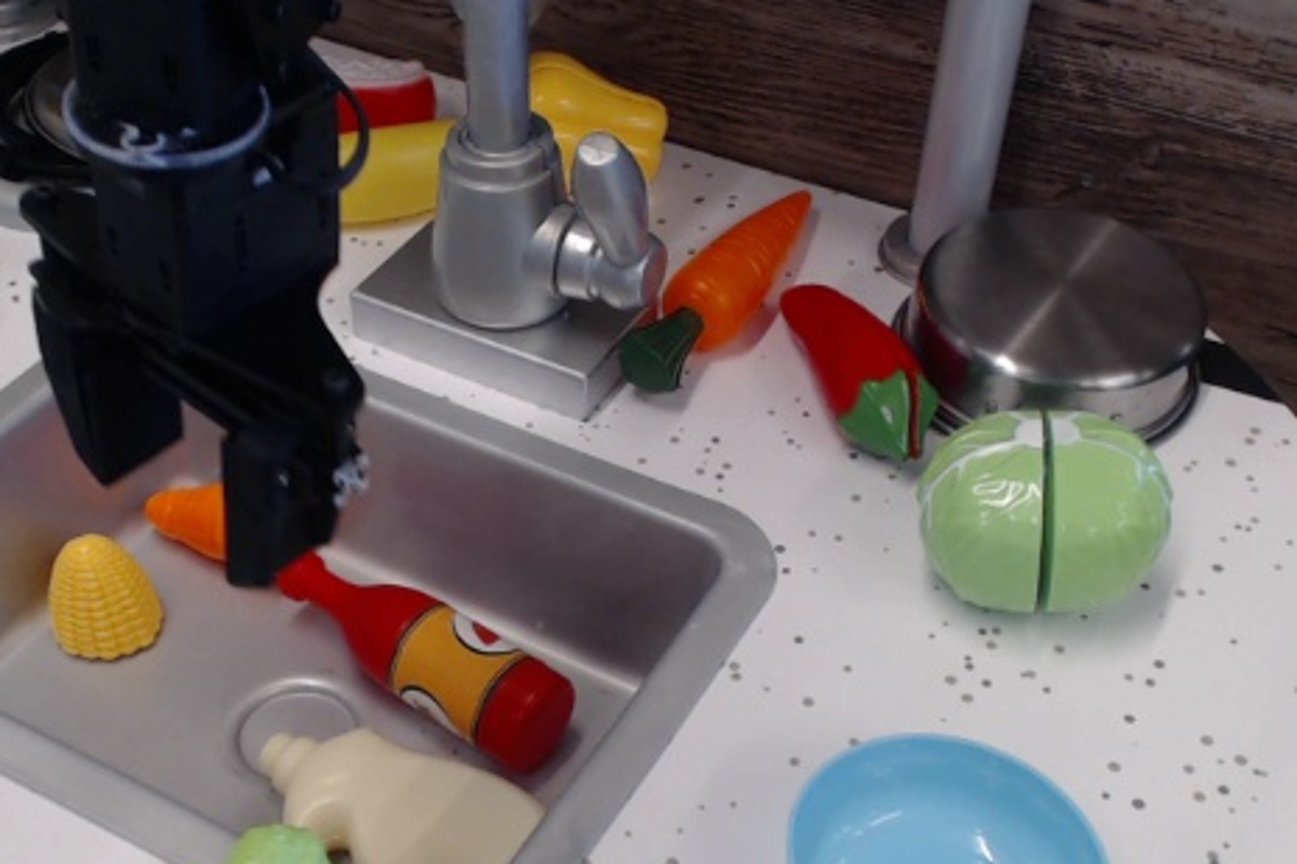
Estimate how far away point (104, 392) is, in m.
0.40
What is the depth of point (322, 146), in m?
0.35
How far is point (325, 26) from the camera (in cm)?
33.9
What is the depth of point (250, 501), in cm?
36.7
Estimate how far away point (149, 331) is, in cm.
35.9
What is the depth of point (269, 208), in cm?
35.1
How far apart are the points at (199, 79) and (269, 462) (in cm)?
8.0
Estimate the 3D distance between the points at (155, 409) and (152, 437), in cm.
0.8
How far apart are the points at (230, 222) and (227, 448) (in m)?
0.05
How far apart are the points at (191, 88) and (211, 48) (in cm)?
0.8
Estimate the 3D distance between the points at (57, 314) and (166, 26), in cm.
9.5
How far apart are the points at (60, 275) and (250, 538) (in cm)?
7.6
